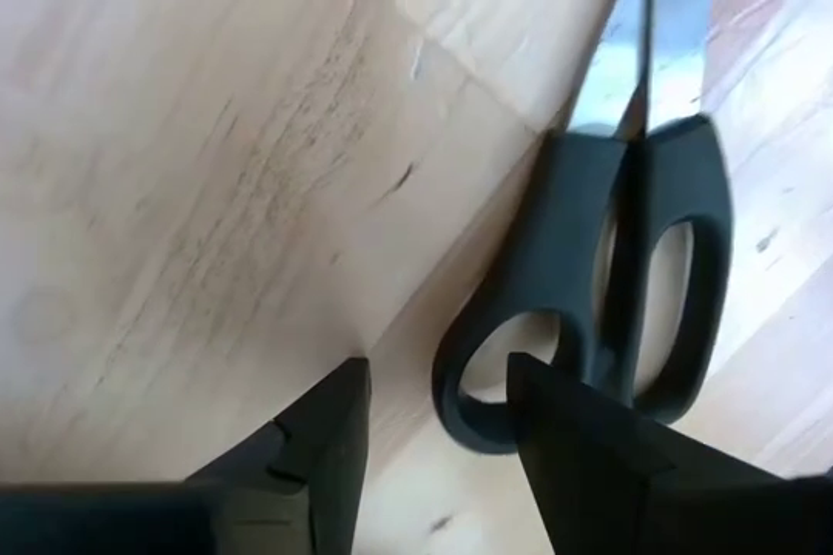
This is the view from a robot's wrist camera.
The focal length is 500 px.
Give the horizontal offset in the image from the fingertips to the scissors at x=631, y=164. Report lengths in centimeters. Roughly is fine. Answer: right 4 centimeters
Give the vertical distance between the gripper's pointing direction and the scissors in the hand-mounted camera view. Report lengths in centimeters. Roughly is fine. Answer: up 4 centimeters
